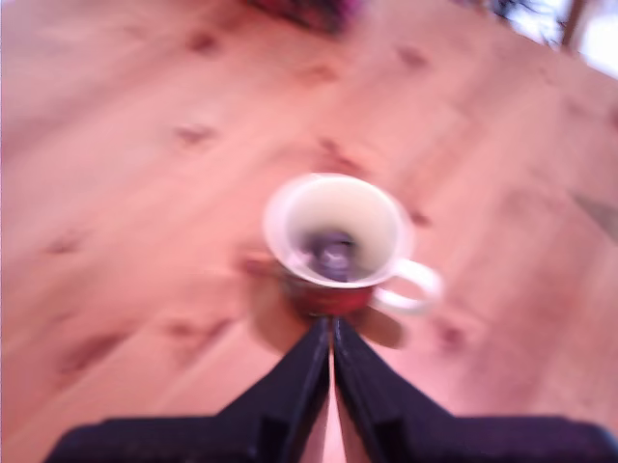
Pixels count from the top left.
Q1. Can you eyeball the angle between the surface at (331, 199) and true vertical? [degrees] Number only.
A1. 8

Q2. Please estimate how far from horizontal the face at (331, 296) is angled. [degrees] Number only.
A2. 84

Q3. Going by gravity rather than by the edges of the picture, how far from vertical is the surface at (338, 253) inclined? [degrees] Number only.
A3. 84

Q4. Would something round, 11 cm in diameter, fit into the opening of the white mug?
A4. no

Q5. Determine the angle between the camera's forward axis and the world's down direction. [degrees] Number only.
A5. 35

